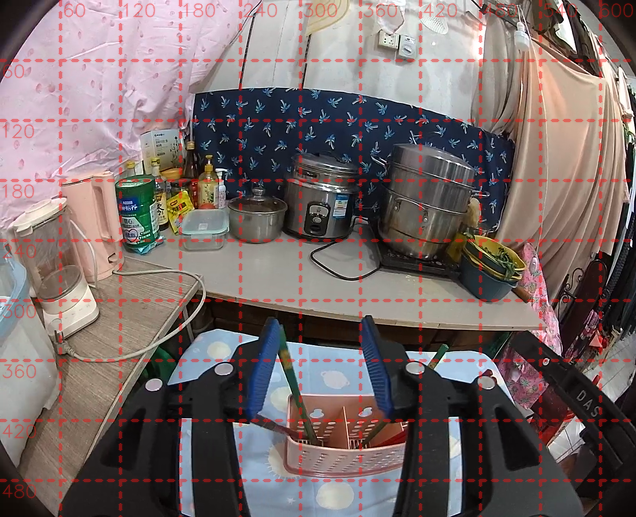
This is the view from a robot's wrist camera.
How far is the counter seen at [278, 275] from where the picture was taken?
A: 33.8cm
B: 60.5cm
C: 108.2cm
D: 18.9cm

B

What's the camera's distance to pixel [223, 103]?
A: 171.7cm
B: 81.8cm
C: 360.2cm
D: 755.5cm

B

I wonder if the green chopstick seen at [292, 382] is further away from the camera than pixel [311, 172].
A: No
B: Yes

A

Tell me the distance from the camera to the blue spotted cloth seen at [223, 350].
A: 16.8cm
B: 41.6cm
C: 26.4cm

B

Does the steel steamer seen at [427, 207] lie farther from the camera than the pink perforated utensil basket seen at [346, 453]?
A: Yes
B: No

A

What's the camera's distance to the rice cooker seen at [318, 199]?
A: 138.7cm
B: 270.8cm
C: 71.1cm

C

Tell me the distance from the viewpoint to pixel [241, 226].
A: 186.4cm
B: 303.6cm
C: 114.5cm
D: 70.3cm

D

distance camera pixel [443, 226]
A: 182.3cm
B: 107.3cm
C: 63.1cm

C

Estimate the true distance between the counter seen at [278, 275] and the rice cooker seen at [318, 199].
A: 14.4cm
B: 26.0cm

B

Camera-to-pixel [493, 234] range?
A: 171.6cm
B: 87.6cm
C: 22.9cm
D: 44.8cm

B

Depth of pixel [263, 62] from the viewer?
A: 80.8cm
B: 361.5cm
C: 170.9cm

A

